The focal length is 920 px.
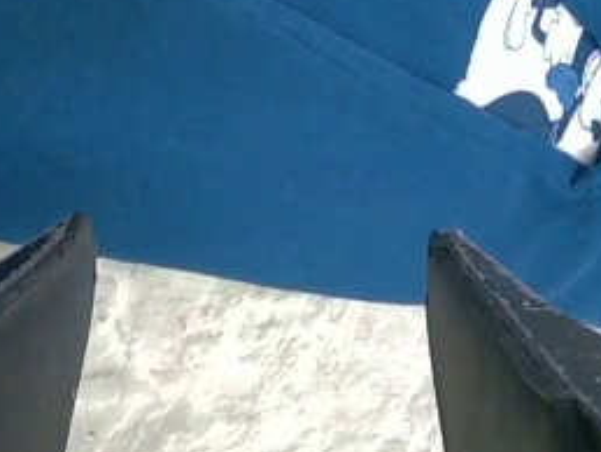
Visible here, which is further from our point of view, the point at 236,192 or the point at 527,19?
the point at 527,19

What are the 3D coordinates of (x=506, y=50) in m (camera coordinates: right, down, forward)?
(0.090, -0.077, 0.394)

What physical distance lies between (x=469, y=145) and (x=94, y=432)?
0.629 feet

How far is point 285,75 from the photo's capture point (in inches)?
12.19

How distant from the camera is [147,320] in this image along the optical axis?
31.1 cm

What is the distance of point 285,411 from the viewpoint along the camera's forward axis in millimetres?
375

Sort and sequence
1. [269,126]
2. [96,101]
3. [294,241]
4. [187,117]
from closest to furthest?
1. [96,101]
2. [187,117]
3. [269,126]
4. [294,241]

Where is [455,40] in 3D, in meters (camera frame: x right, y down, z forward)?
(0.063, -0.075, 0.365)

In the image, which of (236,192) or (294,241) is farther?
(294,241)

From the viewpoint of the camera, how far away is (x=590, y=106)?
0.457m

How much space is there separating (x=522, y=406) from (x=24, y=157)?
195 mm

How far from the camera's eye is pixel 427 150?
37.3cm

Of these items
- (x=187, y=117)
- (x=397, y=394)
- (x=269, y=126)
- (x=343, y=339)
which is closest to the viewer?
(x=187, y=117)

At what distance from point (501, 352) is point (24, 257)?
68 mm

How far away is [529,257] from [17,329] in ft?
1.177

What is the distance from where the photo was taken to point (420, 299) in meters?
0.403

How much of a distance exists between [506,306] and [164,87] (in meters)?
0.189

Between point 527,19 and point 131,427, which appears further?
point 527,19

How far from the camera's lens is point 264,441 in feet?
1.222

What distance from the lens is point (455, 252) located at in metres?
0.131

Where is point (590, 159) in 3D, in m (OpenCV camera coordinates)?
(0.150, -0.035, 0.470)

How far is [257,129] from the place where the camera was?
310 millimetres

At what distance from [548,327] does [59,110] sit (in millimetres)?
186
